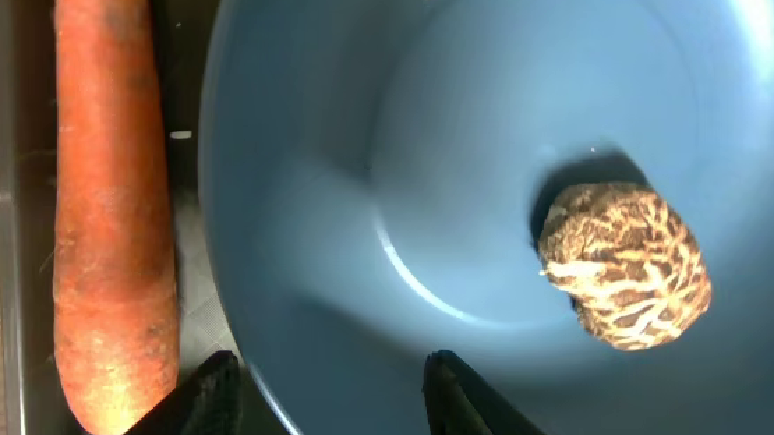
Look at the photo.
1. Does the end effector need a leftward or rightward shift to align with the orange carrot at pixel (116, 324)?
left
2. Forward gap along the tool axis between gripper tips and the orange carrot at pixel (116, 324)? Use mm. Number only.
12
